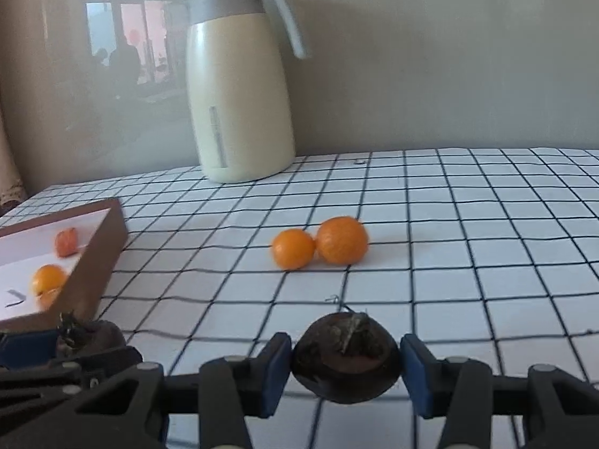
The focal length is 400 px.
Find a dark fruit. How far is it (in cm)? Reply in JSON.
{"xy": [345, 358], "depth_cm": 12.5}
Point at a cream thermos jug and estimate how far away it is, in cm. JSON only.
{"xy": [235, 74], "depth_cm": 43.8}
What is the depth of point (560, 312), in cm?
22.6
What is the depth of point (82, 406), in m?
0.065
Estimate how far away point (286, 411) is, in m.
0.186
